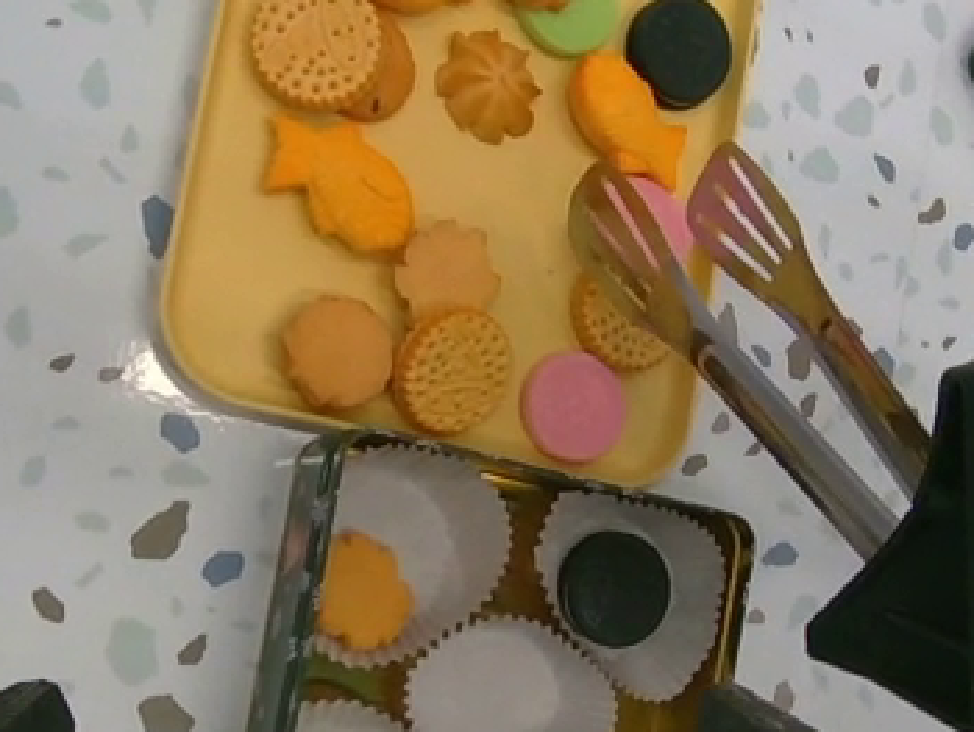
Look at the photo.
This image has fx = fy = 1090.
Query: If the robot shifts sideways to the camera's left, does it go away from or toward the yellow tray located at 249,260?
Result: toward
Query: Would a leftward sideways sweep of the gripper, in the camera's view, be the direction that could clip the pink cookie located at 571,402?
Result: no
